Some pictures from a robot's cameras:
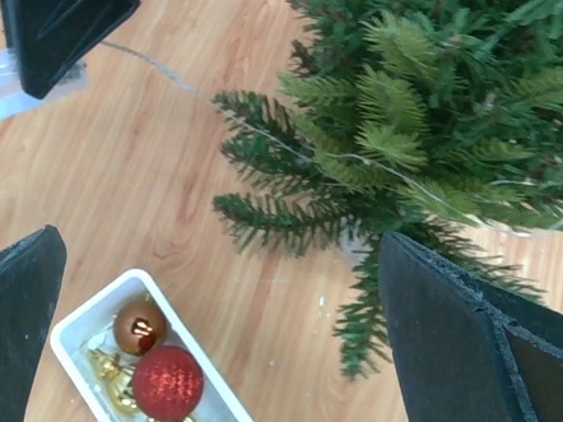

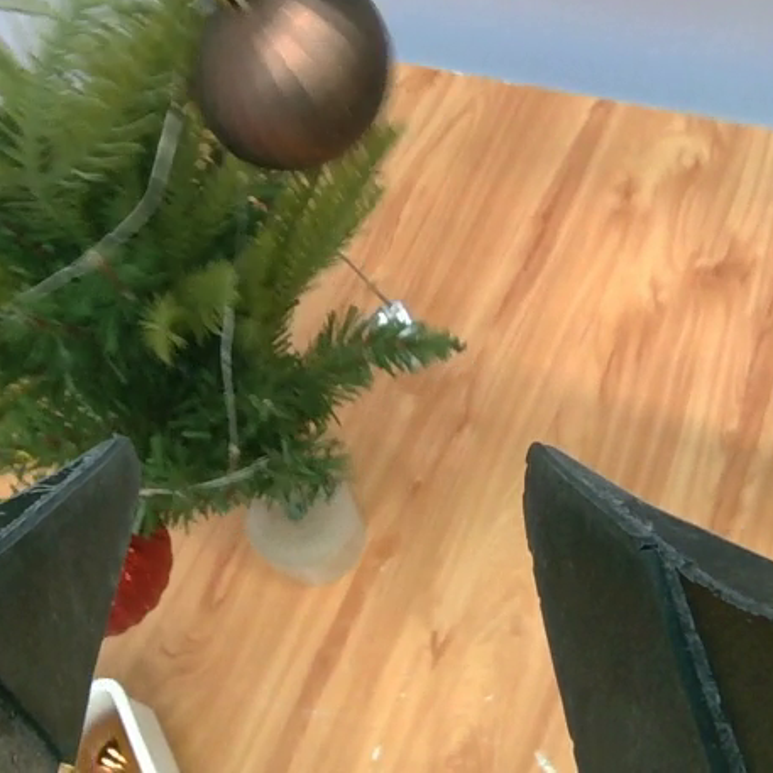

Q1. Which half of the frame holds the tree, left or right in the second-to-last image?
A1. right

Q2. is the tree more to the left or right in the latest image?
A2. left

